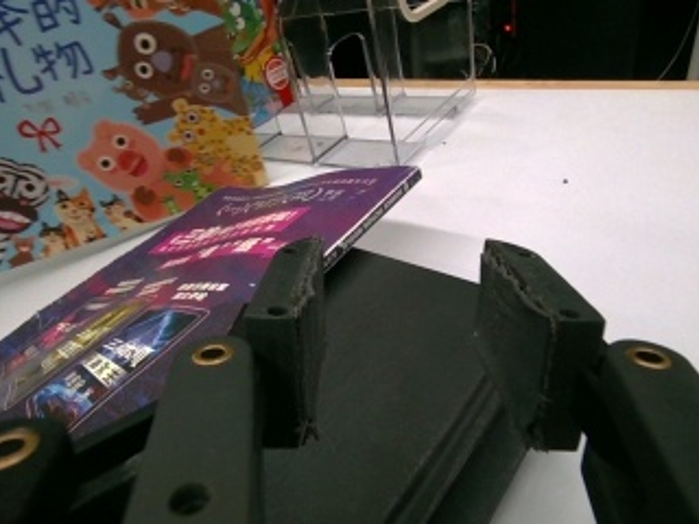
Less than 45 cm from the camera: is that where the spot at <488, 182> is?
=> Yes
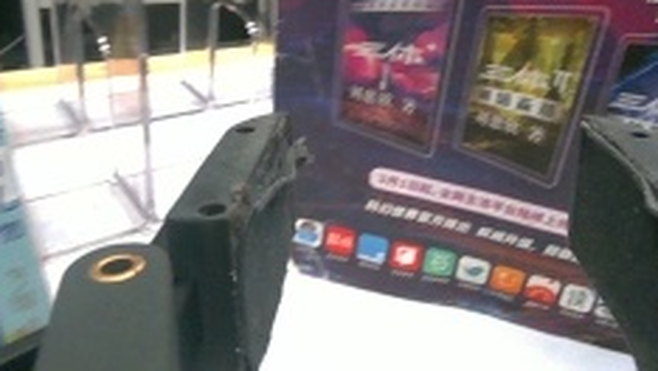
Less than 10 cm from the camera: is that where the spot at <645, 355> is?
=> Yes
